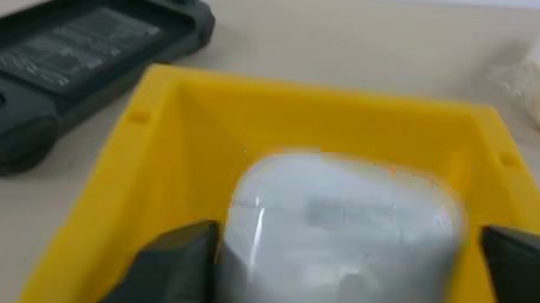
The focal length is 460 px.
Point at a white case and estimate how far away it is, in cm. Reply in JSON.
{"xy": [340, 260], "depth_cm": 8.8}
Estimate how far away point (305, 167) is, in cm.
9.9
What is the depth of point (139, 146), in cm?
13.2
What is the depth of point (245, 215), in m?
0.093
